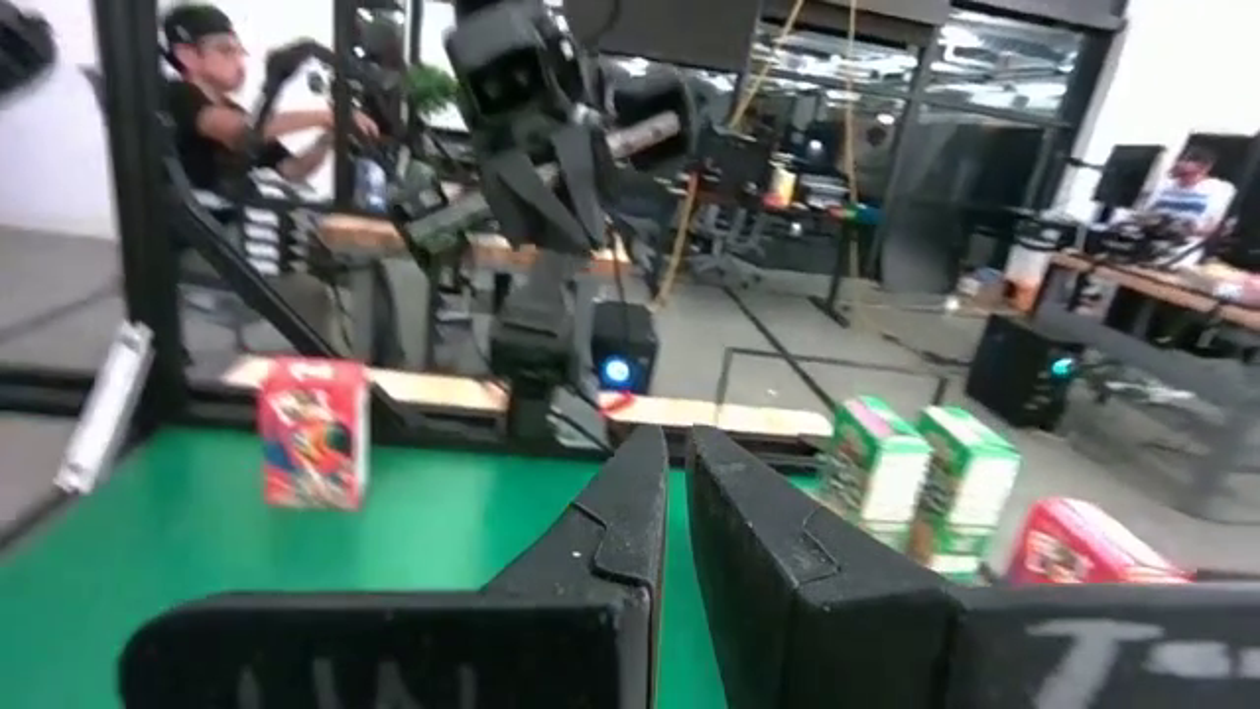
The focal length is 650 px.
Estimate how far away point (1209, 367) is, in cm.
271.0
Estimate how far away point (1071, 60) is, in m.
4.402
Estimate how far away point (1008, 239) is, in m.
4.691
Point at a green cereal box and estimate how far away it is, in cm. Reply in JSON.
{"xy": [877, 455], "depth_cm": 44.8}
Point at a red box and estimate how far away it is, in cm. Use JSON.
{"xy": [312, 392], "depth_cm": 50.6}
